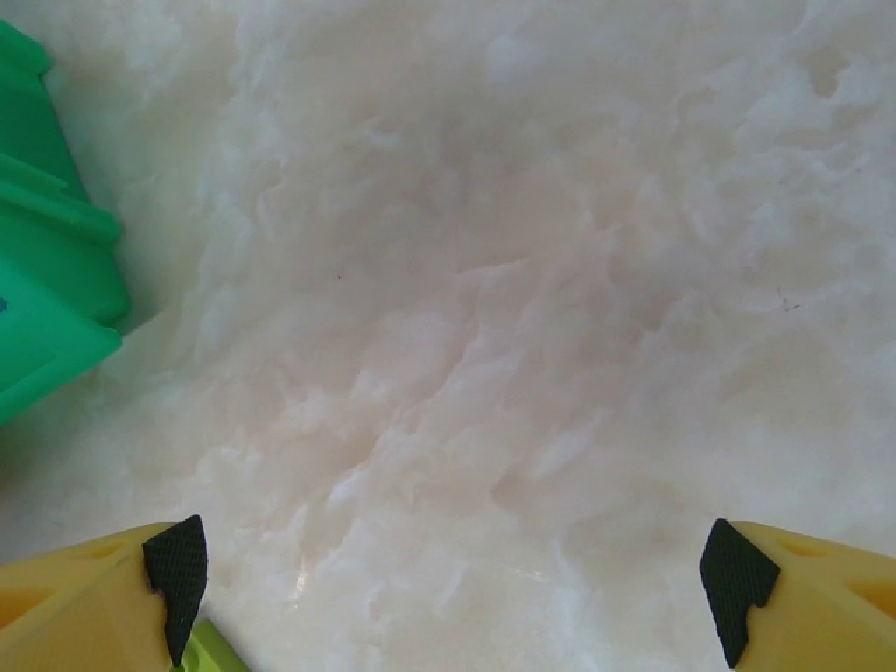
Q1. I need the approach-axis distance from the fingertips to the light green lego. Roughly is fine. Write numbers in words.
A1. five centimetres

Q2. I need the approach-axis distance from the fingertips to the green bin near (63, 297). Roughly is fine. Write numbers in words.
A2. nine centimetres

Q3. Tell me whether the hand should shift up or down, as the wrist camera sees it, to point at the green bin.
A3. up

